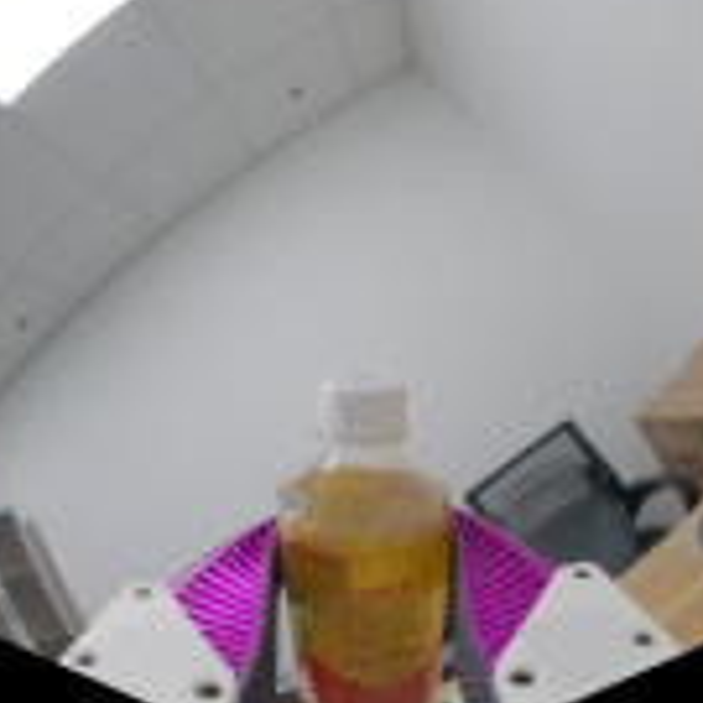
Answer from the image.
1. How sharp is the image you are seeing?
Blurry and low resolution
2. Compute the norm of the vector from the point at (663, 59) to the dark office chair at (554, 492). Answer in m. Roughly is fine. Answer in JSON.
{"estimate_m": 1.3}
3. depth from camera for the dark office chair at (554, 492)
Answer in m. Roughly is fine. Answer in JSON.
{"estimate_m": 1.3}
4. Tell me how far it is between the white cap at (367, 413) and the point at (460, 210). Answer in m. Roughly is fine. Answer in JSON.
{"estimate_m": 1.9}
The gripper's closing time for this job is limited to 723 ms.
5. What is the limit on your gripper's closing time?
723 ms
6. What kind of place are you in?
An indoor office room
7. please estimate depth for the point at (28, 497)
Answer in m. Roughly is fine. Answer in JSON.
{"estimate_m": 2.0}
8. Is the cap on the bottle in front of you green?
No, the bottle's cap is white.
